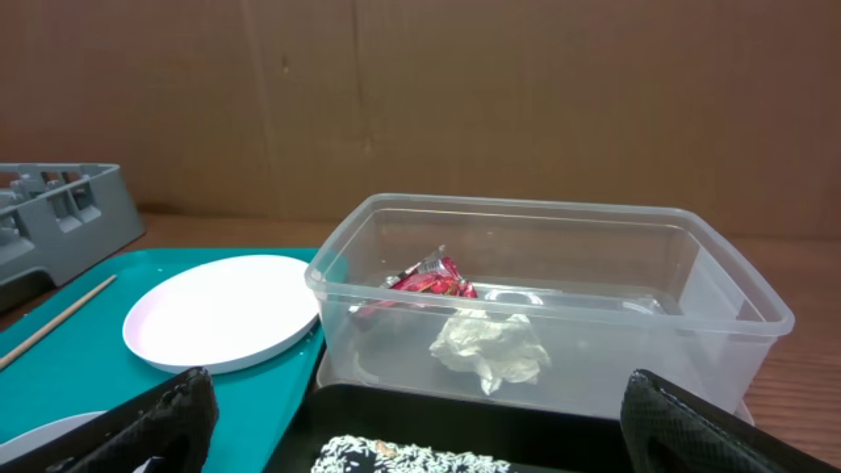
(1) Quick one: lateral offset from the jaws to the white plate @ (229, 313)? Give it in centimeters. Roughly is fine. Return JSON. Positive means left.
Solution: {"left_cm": 19}
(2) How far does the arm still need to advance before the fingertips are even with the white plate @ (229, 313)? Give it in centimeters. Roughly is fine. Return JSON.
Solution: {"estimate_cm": 28}
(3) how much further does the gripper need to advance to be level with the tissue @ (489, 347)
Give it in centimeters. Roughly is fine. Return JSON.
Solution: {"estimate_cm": 17}
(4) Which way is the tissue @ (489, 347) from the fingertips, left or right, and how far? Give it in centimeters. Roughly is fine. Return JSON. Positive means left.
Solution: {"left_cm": -5}
